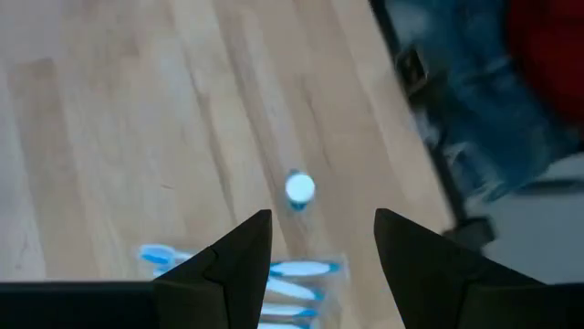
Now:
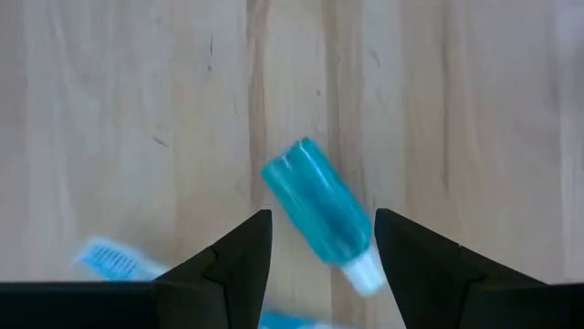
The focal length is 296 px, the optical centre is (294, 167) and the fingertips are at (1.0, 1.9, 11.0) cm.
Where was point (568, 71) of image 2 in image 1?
[373, 93]
